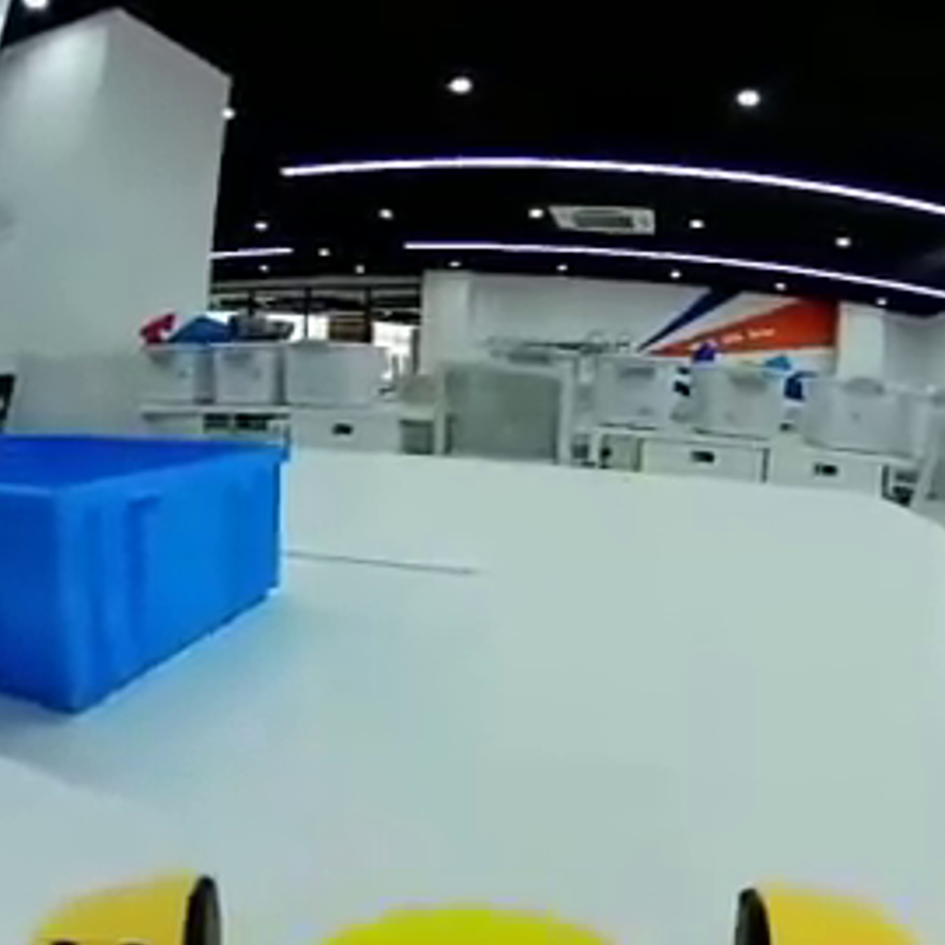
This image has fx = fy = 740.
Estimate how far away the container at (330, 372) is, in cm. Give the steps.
Real size ≈ 37.5 cm
Opposite edges: (285, 372), (383, 372)
Size in the image = 383 - 285 = 98 px
Depth = focal length * real size / size in the image = 740 * 37.5 / 98 = 283.2 cm
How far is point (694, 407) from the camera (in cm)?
232.5
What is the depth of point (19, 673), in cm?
21.4
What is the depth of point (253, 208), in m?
5.389
